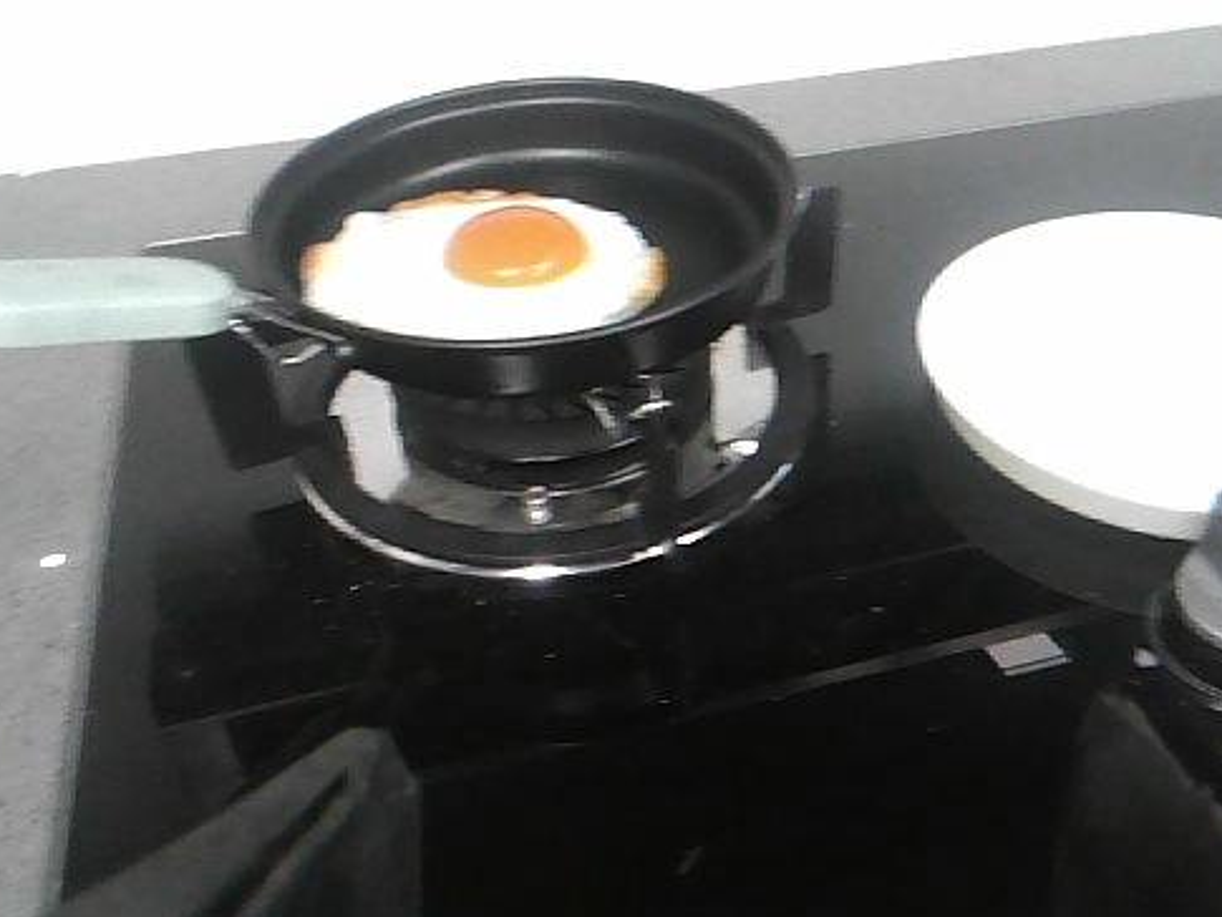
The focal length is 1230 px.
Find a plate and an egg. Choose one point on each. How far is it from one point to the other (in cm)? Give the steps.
Plate: at (1137, 364), depth ≈ 44.4 cm
Egg: at (472, 263), depth ≈ 37.2 cm
Difference across the image ≈ 22.2 cm
Depth difference = 44.4 - 37.2 = 7.2 cm
Total distance = sqrt(difference across the image^2 + depth difference^2) = sqrt(22.2^2 + 7.2^2) = 23.3 cm
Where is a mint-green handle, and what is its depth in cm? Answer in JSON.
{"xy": [18, 303], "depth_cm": 27.8}
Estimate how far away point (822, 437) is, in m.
0.425
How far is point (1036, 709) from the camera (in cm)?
33.4
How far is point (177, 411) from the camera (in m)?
0.442
